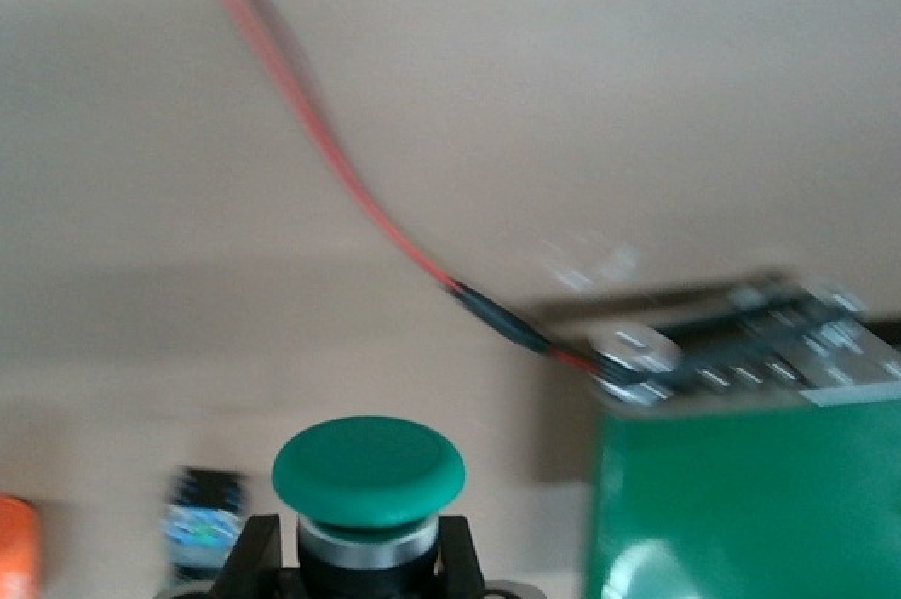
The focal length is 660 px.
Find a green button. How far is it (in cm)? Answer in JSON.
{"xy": [355, 472], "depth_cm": 12.9}
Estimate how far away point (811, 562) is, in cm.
30.3
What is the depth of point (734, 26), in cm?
25.6
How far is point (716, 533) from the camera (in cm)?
29.0
